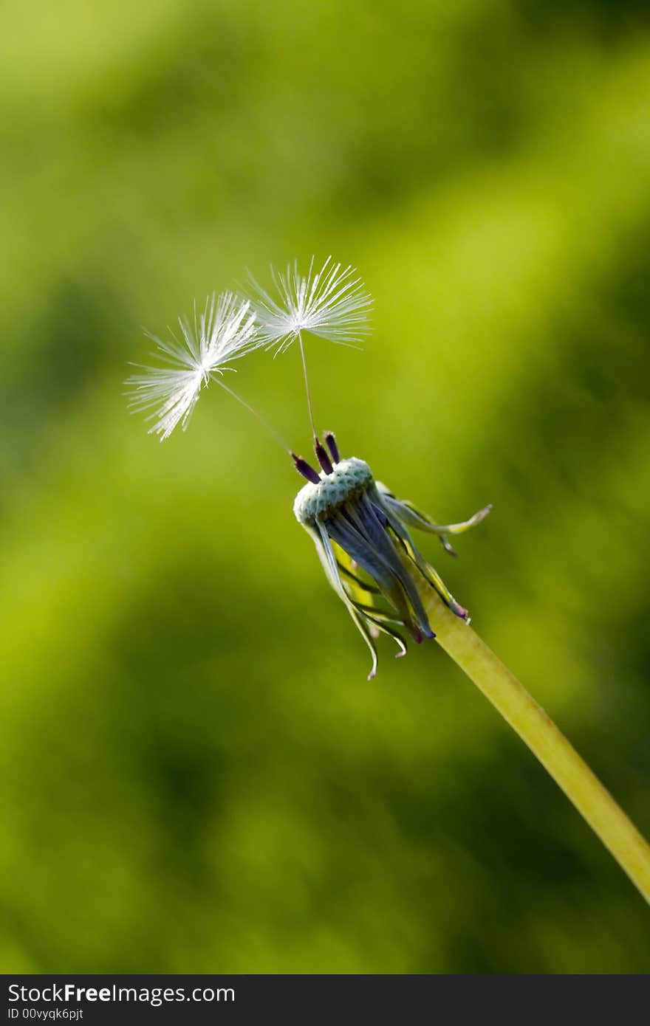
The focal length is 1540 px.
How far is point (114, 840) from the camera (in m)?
0.185
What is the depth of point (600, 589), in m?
0.179
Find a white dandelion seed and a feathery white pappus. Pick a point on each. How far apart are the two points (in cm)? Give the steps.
White dandelion seed: at (312, 310), depth ≈ 14.1 cm
Feathery white pappus: at (193, 360), depth ≈ 14.1 cm
Gap across the image ≈ 1.2 cm
Depth gap = 14.1 - 14.1 = 0.0 cm
Total distance = sqrt(gap across the image^2 + depth gap^2) = sqrt(1.2^2 + 0.0^2) = 1.2 cm
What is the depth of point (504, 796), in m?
0.176
